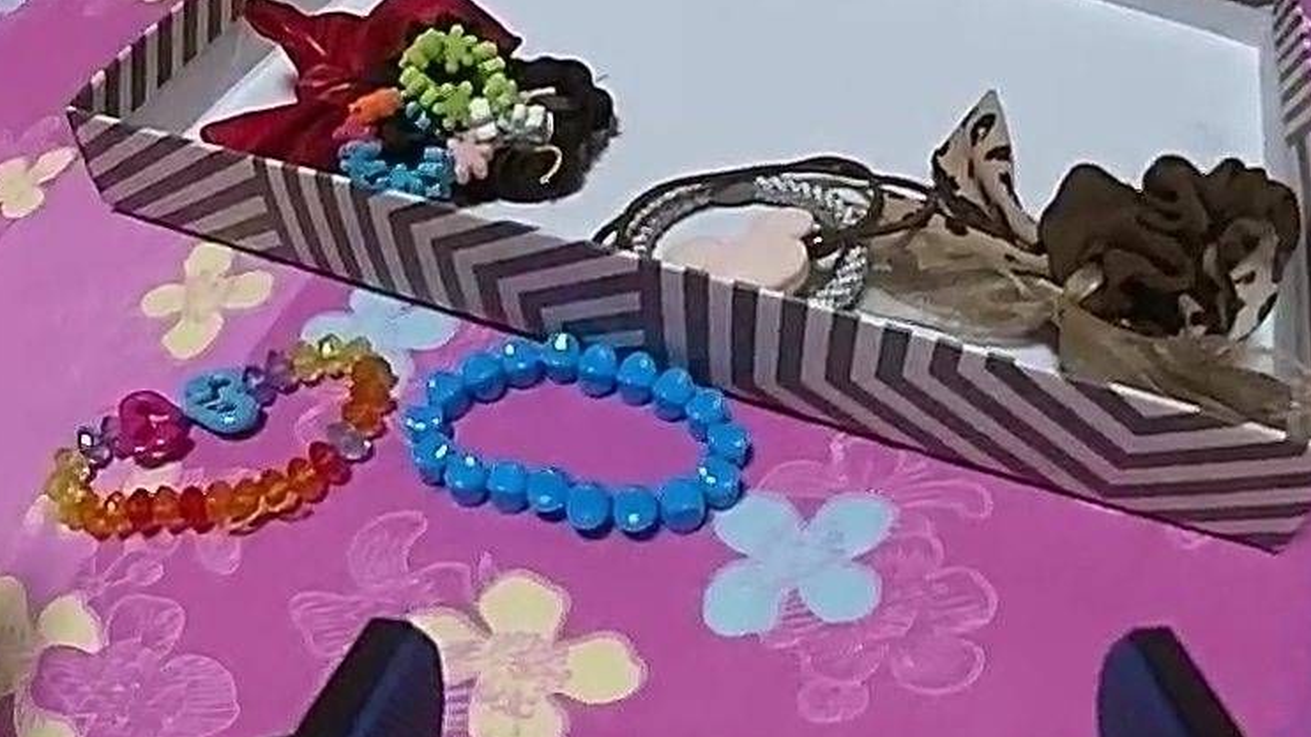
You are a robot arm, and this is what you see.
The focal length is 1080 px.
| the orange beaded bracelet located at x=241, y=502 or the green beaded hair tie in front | the orange beaded bracelet |
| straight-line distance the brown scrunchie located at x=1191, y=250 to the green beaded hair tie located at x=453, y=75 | 0.195 meters |
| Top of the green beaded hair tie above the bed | 0.031 meters |
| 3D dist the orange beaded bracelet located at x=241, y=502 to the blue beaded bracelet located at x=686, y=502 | 0.095 meters |
